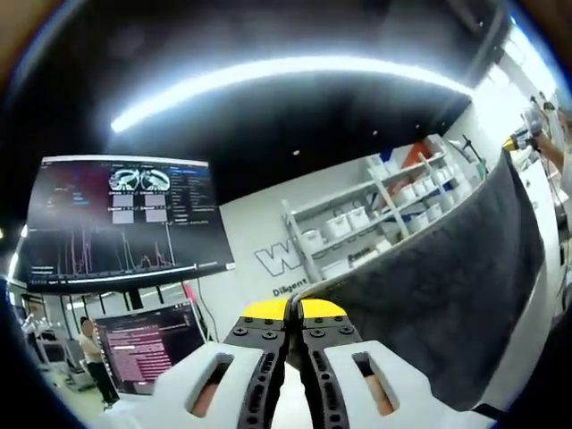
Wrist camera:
- Camera distance of the spot at <307, 266>? Roughly is fine.
- 9ft
- how far is the spot at <377, 118> from the spot at <295, 250> in real life
Roughly is fine.
- 9ft
- the depth at the spot at <377, 118>? Roughly is fine.
- 9ft
- Guess how far the spot at <295, 250> is from the lens. Roughly is fine.
- 9ft
